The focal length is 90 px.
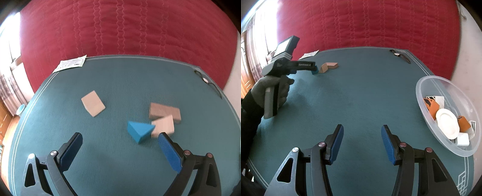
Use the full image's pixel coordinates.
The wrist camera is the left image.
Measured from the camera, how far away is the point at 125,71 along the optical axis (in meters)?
0.27

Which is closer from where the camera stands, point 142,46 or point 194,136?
point 194,136

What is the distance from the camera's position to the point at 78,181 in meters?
0.09

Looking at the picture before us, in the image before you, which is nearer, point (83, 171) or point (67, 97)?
point (83, 171)

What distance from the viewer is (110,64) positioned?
1.009 feet

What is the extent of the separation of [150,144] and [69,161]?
0.11 m

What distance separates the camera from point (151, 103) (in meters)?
0.16

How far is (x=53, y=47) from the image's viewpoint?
32.0cm

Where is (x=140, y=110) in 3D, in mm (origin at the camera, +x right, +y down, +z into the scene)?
(36, 8, 172)

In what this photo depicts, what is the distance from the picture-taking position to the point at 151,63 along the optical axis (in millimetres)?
314

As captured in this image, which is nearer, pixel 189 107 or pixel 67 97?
pixel 189 107

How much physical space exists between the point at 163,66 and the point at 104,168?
0.35 metres

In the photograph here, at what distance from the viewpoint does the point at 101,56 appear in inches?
14.37

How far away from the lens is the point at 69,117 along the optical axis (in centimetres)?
16.1

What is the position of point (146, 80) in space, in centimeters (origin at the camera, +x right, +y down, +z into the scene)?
(6.9, -6.7, 23.6)

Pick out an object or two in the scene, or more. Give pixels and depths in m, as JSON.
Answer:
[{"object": "blue wedge block", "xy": [139, 130], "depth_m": 0.112}, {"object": "pale wooden block", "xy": [163, 126], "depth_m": 0.126}, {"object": "paper leaflet", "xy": [70, 64], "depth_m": 0.317}, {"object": "red quilt", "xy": [128, 27], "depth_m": 0.293}, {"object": "darker wooden block", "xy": [165, 112], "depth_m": 0.149}]

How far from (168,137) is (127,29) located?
420 mm

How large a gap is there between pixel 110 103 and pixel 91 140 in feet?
0.27
